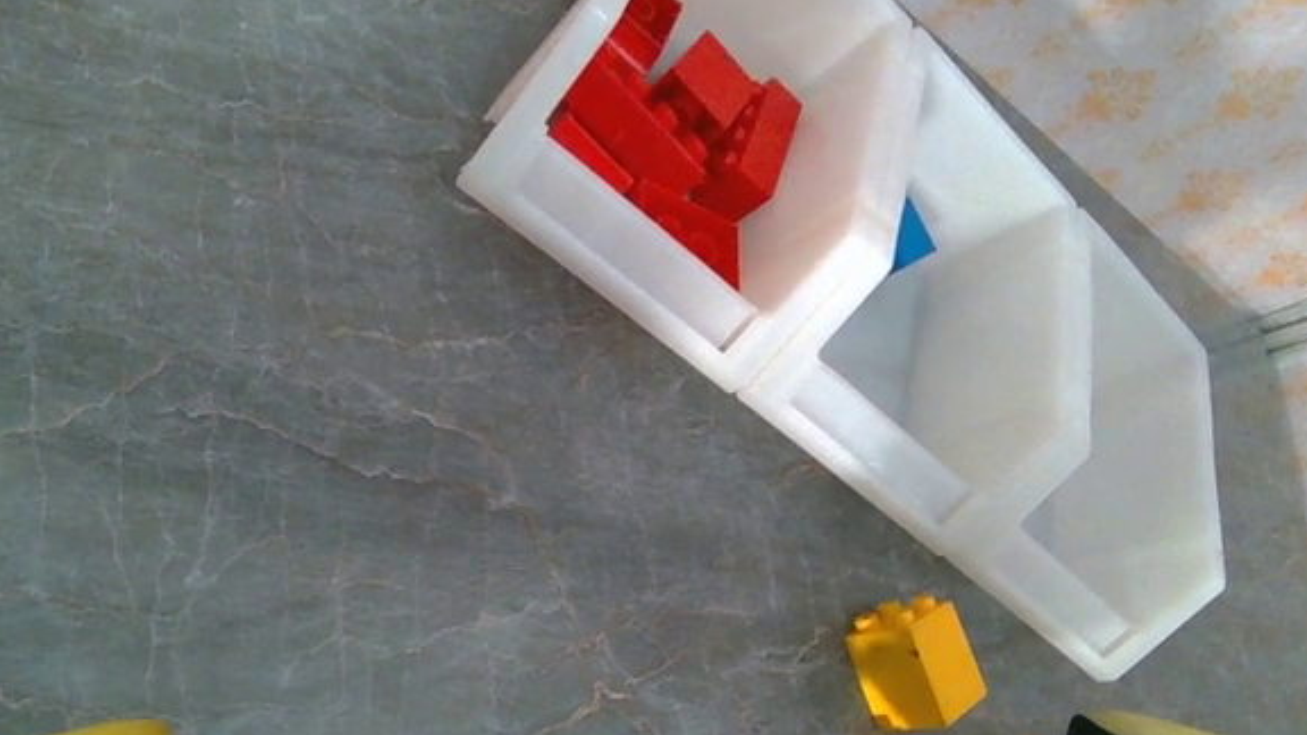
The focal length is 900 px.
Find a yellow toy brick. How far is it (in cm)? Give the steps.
Location: (920, 677)
Edges: (860, 686), (968, 644)
Apparent size = √((968 − 860)² + (686 − 644)²) = 116 px
Physical size ≈ 4.4 cm
Depth = focal length × physical size / apparent size = 900 × 4.4 / 116 = 34.1 cm
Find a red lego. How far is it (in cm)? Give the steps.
Location: (713, 237)
Edges: (644, 182), (739, 260)
Apparent size = √((739 − 644)² + (260 − 182)²) = 123 px
Physical size ≈ 4.8 cm
Depth = focal length × physical size / apparent size = 900 × 4.8 / 123 = 35.1 cm
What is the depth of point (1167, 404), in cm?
44.9
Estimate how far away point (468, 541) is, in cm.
26.8
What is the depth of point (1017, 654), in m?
0.418
